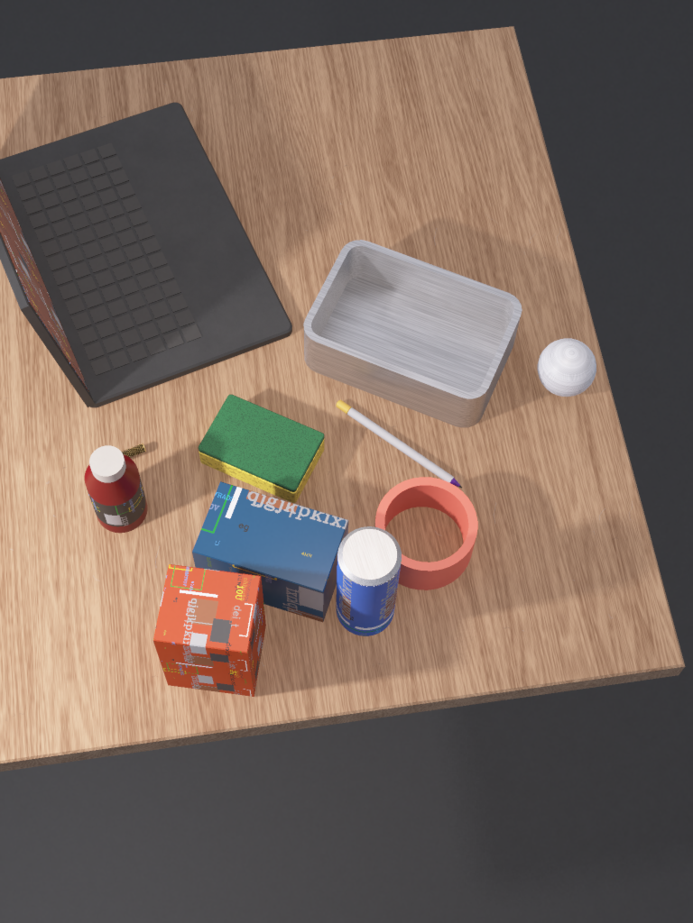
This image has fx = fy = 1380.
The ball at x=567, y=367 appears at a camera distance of 1.32 m.
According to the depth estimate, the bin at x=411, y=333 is 1.39 m from the camera.
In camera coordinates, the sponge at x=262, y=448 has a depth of 1.30 m.
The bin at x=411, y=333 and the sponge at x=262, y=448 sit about 0.21 m from each other.
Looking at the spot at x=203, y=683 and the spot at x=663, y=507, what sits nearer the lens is the spot at x=203, y=683.
